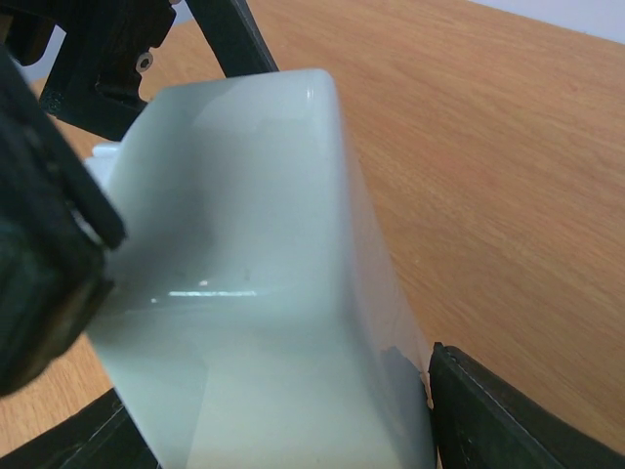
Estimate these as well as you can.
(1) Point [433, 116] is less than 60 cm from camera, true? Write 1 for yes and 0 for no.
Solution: 1
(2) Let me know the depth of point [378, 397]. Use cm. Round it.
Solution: The range from the camera to point [378, 397] is 6 cm.
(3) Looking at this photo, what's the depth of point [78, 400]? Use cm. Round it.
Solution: Along the camera's viewing axis, point [78, 400] is 23 cm out.
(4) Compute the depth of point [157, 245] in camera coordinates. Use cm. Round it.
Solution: From the lens, point [157, 245] is about 6 cm away.
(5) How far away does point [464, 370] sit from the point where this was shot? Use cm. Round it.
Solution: From the viewpoint of this photo, point [464, 370] is 8 cm away.
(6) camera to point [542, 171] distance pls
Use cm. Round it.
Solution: In this image, the depth of point [542, 171] is roughly 30 cm.
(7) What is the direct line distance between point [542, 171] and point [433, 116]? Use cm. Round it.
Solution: From point [542, 171] to point [433, 116] it is 11 cm.
